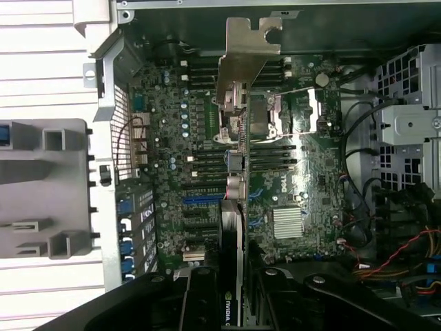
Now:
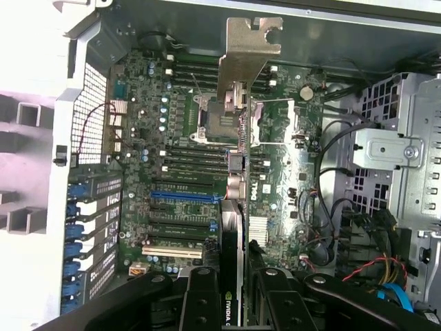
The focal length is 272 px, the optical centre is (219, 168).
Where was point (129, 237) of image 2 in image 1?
[167, 246]
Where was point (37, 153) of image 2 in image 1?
[64, 177]
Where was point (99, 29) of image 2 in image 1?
[123, 45]
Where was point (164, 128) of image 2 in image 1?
[187, 134]
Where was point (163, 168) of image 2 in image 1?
[193, 174]
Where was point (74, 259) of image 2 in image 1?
[126, 275]
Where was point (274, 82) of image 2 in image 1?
[289, 73]
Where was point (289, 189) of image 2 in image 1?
[318, 176]
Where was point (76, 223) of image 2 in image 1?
[124, 239]
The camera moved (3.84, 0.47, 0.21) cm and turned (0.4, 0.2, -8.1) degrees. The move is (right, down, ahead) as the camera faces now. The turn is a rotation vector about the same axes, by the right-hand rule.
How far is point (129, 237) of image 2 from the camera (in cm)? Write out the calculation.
In image 1: (167, 246)
Lens distortion: small
Corrected for the turn = (167, 246) rotated by (-0.4, -0.2, 8.1) degrees = (155, 240)
Shift in x = 155 - 129 = 26 px
Pixels from centre = 155 - 219 = -64 px
Depth = (focal length * move right - pixels from centre * move ahead) / shift = (272 * 3.84 - (-64) * 0.21) / 26 = (1044.48 - (-13.44)) / 26 = 1057.92 / 26 = 40.7 cm
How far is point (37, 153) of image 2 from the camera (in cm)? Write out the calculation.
In image 1: (64, 177)
Lens distortion: small
Corrected for the turn = (64, 177) rotated by (-0.4, -0.2, 8.1) degrees = (63, 157)
Shift in x = 63 - 37 = 26 px
Pixels from centre = 63 - 219 = -156 px
Depth = (focal length * move right - pixels from centre * move ahead) / shift = (272 * 3.84 - (-156) * 0.21) / 26 = (1044.48 - (-32.76)) / 26 = 1077.24 / 26 = 41.4 cm
